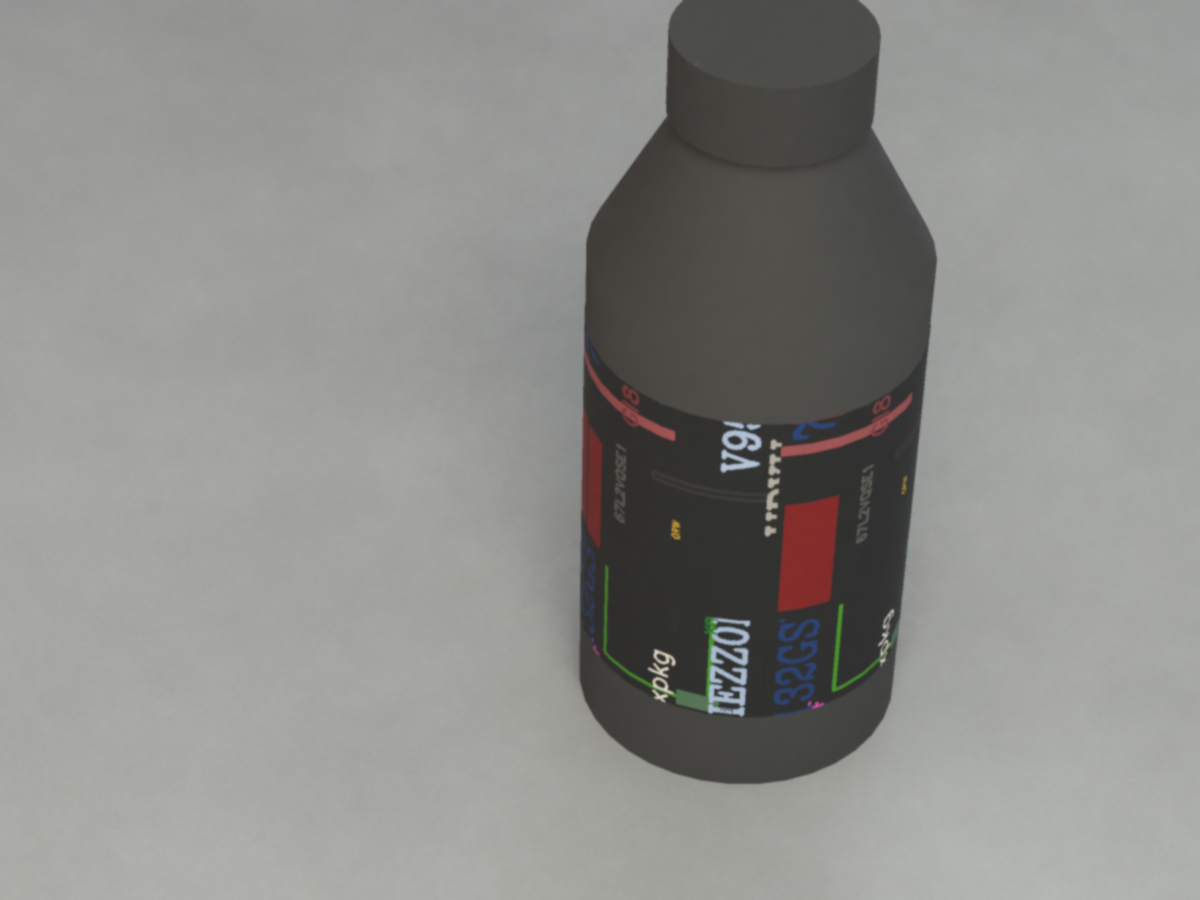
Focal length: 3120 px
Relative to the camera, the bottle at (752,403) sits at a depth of 449 millimeters.
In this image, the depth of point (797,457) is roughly 456 millimeters.
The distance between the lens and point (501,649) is 522 millimeters.
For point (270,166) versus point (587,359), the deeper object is point (270,166).
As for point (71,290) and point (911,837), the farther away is point (71,290).
